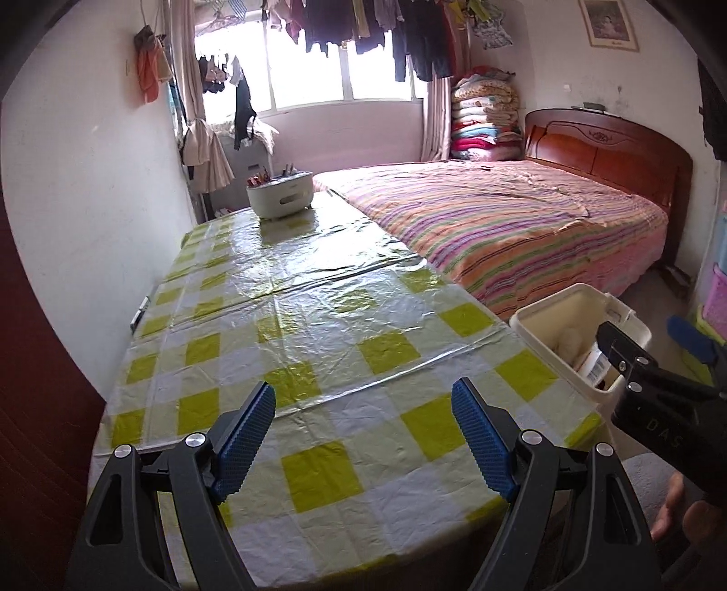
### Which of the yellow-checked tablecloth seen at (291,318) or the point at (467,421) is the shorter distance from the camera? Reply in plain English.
The point at (467,421) sits closer.

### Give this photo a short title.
Bedroom with a checked tabletop

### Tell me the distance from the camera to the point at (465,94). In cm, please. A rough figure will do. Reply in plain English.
209 cm, roughly.

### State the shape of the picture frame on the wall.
Rectangular

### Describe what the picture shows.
Black gripper jaws with blue ridged pads face a table with a green-and-white checked cover, beside a striped bed in a room with clothes hanging near a bright window.

